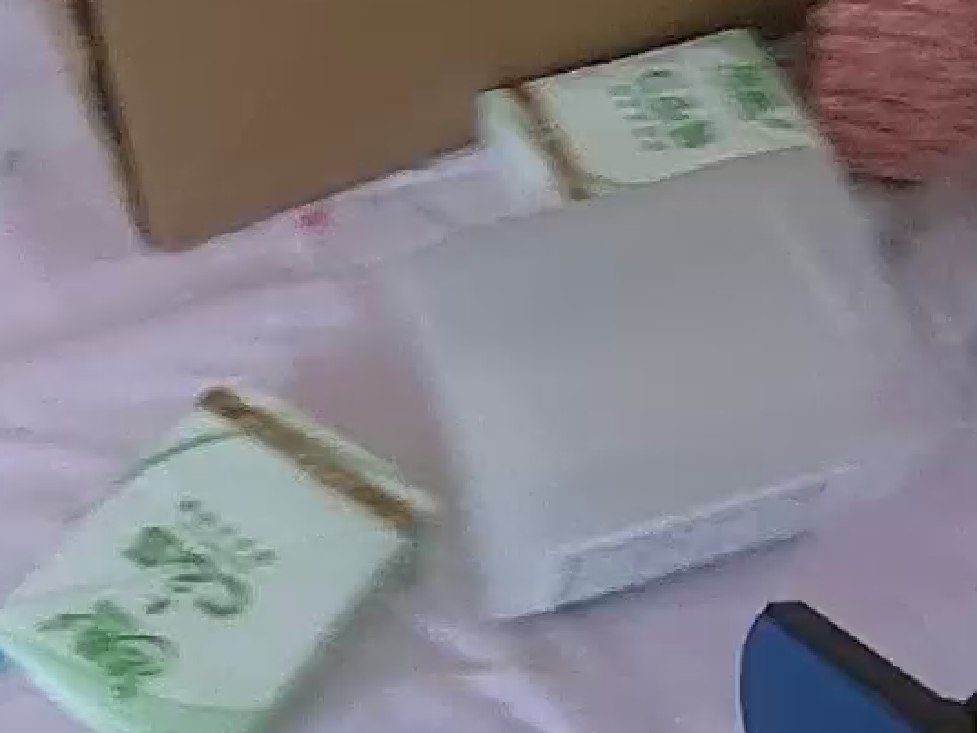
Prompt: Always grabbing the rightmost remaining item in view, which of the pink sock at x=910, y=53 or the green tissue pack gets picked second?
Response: the green tissue pack

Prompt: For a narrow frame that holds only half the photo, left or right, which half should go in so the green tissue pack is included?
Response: left

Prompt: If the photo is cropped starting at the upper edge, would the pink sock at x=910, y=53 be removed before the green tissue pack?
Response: yes

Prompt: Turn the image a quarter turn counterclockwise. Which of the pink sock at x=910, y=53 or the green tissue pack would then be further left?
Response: the pink sock

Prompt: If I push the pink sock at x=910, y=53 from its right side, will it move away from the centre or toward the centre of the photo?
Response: toward the centre

